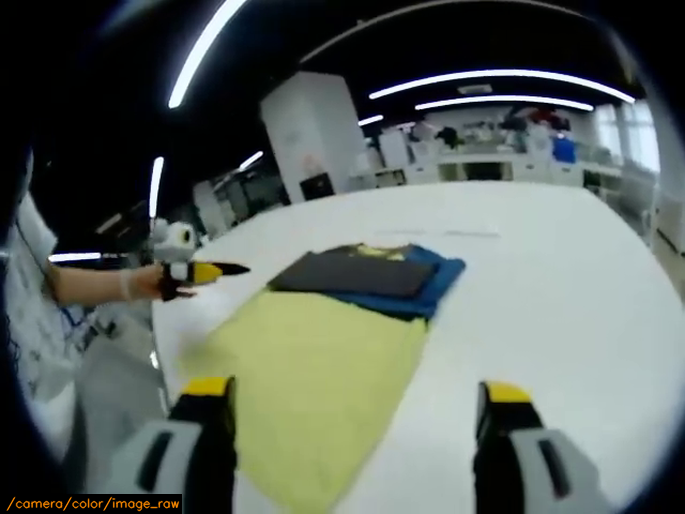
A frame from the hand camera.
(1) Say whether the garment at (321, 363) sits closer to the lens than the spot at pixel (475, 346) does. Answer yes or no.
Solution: No.
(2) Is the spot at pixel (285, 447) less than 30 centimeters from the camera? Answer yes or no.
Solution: Yes.
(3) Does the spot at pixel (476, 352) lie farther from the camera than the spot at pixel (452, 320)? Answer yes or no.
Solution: No.
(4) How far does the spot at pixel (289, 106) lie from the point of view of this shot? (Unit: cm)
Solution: 237.2 centimeters.
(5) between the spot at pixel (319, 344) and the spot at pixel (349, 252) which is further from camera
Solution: The spot at pixel (349, 252).
